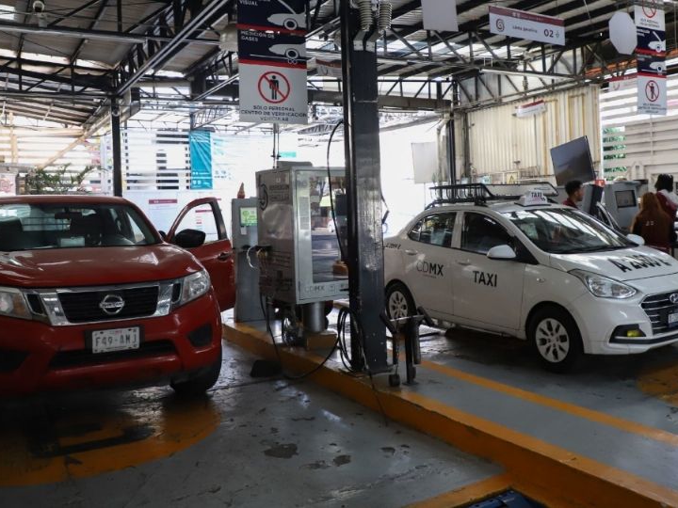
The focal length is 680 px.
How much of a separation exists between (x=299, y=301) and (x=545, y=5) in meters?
9.96

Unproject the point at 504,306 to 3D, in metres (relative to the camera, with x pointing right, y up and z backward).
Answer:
(1.58, -0.50, -6.46)

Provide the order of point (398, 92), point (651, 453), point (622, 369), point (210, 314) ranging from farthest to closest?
point (398, 92) > point (622, 369) > point (210, 314) > point (651, 453)

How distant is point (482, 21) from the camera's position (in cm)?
1448

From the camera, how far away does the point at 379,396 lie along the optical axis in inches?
210

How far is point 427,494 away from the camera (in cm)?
383

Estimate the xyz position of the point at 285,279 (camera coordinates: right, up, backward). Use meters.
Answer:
(-0.53, -0.26, -6.85)

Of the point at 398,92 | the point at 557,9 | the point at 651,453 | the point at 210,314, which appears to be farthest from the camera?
the point at 398,92

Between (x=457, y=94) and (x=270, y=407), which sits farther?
(x=457, y=94)

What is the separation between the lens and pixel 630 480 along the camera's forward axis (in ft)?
11.5

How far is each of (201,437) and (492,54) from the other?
12.2 metres

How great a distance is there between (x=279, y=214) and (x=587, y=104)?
1257cm

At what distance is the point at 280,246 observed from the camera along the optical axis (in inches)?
273

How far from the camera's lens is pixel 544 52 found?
16.5 metres

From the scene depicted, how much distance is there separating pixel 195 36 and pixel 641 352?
33.1 feet

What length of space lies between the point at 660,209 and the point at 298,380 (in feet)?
17.1

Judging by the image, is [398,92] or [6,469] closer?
[6,469]

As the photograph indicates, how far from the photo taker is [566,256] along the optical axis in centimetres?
613

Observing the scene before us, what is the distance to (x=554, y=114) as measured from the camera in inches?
701

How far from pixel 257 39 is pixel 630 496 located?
6.25 m

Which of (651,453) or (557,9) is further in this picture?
(557,9)

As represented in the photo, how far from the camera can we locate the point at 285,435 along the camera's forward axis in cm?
492

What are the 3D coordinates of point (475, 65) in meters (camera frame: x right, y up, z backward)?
(3.02, 4.19, -15.02)
